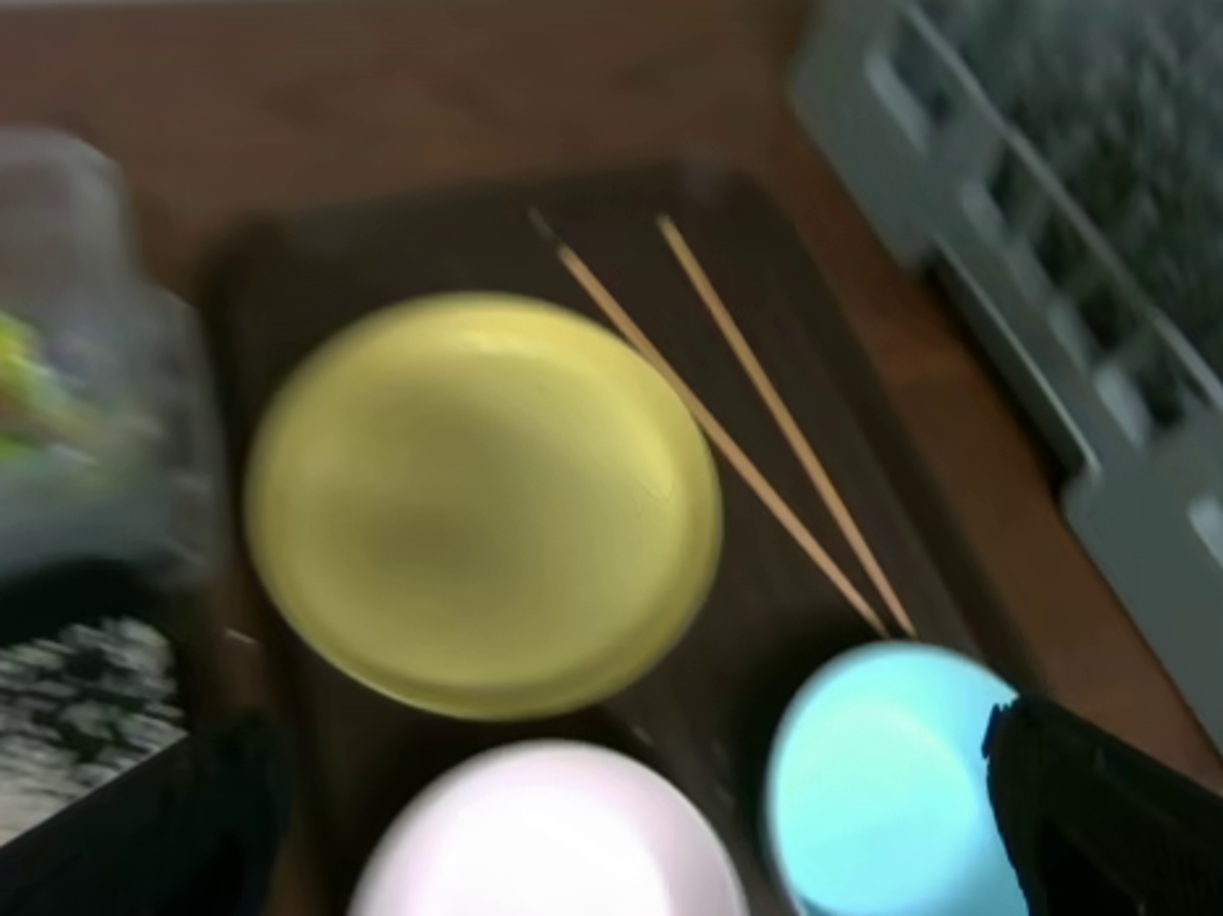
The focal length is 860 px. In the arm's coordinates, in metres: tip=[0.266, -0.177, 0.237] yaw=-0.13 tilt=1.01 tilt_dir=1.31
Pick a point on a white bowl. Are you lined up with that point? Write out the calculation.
White bowl: at (549, 833)
Going straight down, the gripper lands at: (486, 878)
Error right in the image ~ 0.020 m
Error up in the image ~ 0.015 m
Image right, in the arm's axes = (cos(yaw), sin(yaw)) = (cos(-0.13), sin(-0.13)) = (0.992, -0.130)
Image up, in the arm's axes = (-sin(yaw), cos(yaw)) = (0.130, 0.992)
Move = error right * image right + error up * image up = 0.020 * (0.992, -0.130) + 0.015 * (0.130, 0.992) = (0.022, 0.012) m
Goal = tip + move = (0.266, -0.177) + (0.022, 0.012) = (0.288, -0.165) m
Length of the move = sqrt(0.022**2 + 0.012**2) = 0.025 m
Lined up (within 0.02 m)? 0.025 >= 0.02, so no
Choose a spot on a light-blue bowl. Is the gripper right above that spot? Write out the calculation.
Light-blue bowl: at (885, 849)
Going straight down, the gripper lands at: (486, 878)
Error right in the image ~ 0.149 m
Error up in the image ~ 0.014 m
Image right, in the arm's axes = (cos(yaw), sin(yaw)) = (cos(-0.13), sin(-0.13)) = (0.992, -0.130)
Image up, in the arm's axes = (-sin(yaw), cos(yaw)) = (0.130, 0.992)
Move = error right * image right + error up * image up = 0.149 * (0.992, -0.130) + 0.014 * (0.130, 0.992) = (0.150, -0.005) m
Goal = tip + move = (0.266, -0.177) + (0.150, -0.005) = (0.416, -0.182) m
Length of the move = sqrt(0.150**2 + (-0.005)**2) = 0.150 m
Lined up (within 0.02 m)? 0.150 >= 0.02, so no
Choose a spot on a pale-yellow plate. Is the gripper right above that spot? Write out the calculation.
Pale-yellow plate: at (484, 492)
Going straight down, the gripper lands at: (486, 878)
Error right in the image ~ -0.014 m
Error up in the image ~ 0.147 m
Image right, in the arm's axes = (cos(yaw), sin(yaw)) = (cos(-0.13), sin(-0.13)) = (0.992, -0.130)
Image up, in the arm's axes = (-sin(yaw), cos(yaw)) = (0.130, 0.992)
Move = error right * image right + error up * image up = -0.014 * (0.992, -0.130) + 0.147 * (0.130, 0.992) = (0.005, 0.148) m
Goal = tip + move = (0.266, -0.177) + (0.005, 0.148) = (0.271, -0.029) m
Length of the move = sqrt(0.005**2 + 0.148**2) = 0.148 m
Lined up (within 0.02 m)? 0.148 >= 0.02, so no
